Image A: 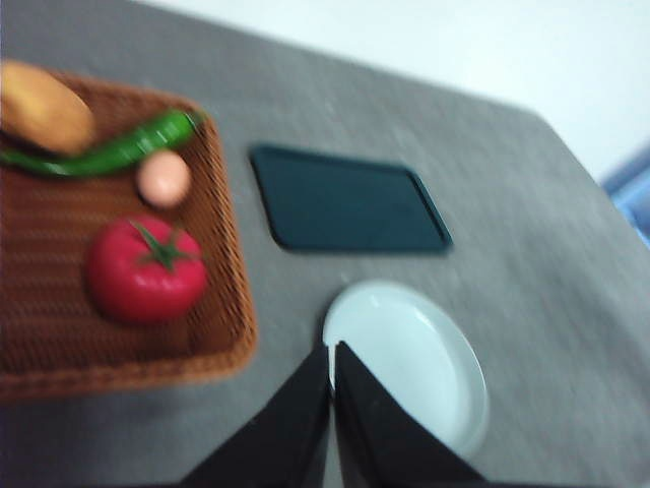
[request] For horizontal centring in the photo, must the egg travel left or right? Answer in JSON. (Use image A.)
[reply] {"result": "right"}
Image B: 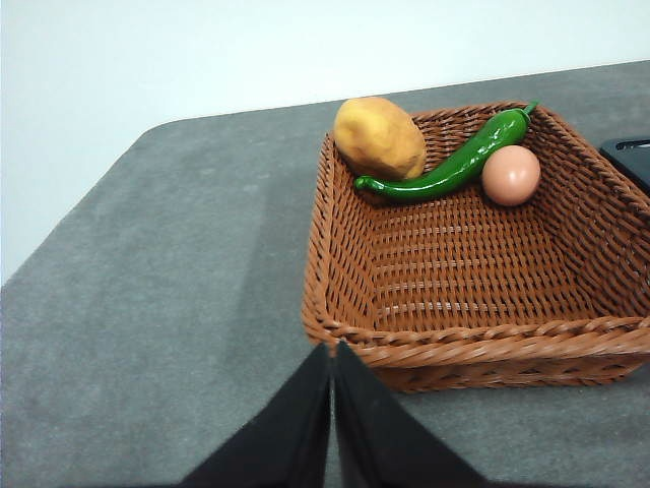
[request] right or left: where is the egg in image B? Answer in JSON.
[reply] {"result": "right"}
